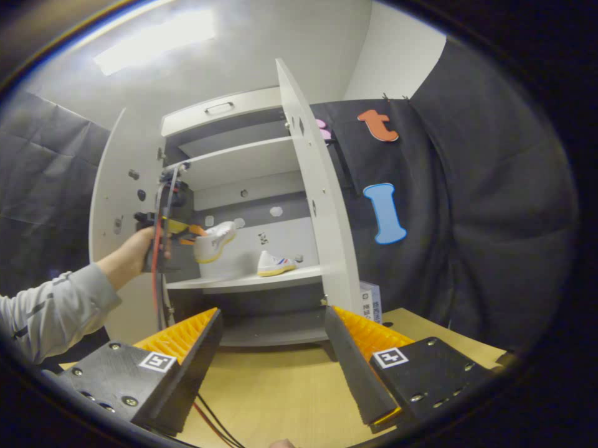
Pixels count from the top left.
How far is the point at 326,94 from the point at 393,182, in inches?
74.4
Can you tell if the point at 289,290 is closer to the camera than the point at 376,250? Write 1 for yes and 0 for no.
1
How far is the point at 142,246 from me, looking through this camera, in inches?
10.4
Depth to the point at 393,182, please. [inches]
35.0
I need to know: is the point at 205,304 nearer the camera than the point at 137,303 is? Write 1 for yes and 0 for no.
0
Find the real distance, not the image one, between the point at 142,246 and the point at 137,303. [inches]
9.0
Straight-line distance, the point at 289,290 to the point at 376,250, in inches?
17.5
